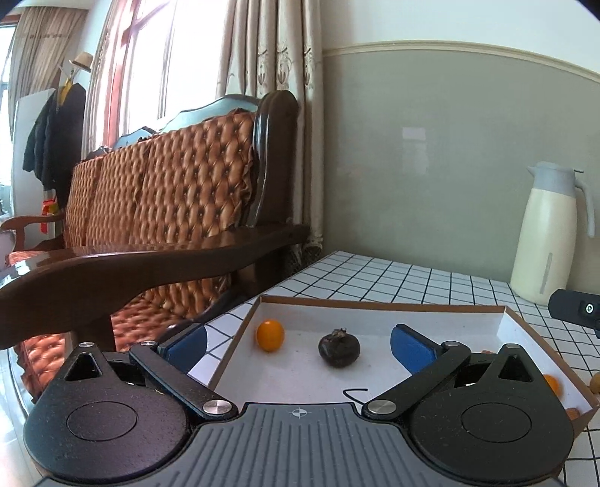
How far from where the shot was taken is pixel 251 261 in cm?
50.7

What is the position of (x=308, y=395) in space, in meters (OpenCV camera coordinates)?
(0.007, 0.123, 0.234)

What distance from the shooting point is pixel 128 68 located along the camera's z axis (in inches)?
50.56

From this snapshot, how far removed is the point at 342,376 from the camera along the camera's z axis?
25.9cm

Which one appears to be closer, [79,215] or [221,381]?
[221,381]

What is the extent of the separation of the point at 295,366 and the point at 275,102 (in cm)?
56.1

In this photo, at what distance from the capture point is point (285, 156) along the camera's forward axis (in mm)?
648

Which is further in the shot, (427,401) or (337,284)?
(337,284)

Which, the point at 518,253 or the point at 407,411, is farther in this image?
the point at 518,253

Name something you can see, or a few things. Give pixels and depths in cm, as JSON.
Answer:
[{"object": "dark fruit", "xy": [339, 349], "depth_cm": 26.7}]

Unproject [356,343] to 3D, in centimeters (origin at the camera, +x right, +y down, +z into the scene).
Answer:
(5.7, 8.7, 27.4)

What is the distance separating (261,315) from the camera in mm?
322

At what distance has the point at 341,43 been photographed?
0.606 metres

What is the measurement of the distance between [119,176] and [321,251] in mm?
851

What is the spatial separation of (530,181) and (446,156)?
0.214 m

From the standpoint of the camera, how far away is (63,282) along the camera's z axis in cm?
21.5

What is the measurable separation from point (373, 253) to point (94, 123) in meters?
1.783

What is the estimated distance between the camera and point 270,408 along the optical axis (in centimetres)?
6.0
